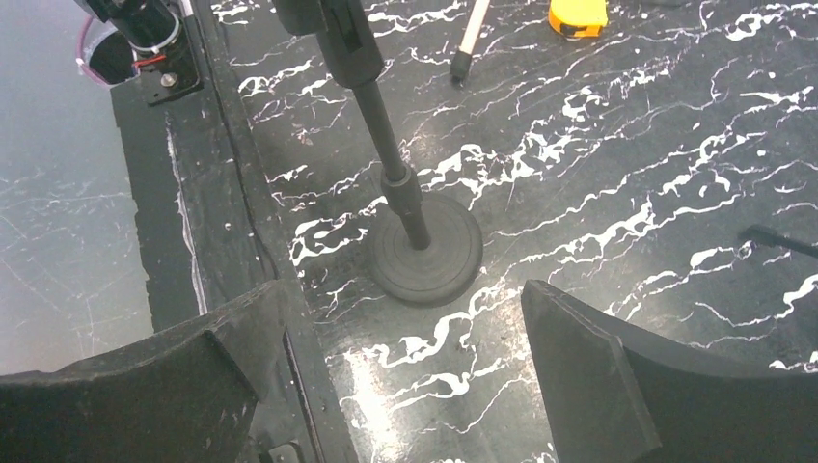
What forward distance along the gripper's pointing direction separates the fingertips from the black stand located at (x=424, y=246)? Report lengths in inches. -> 6.0 inches
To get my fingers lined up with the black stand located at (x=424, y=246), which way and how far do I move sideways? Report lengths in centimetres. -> right: 1.7 centimetres
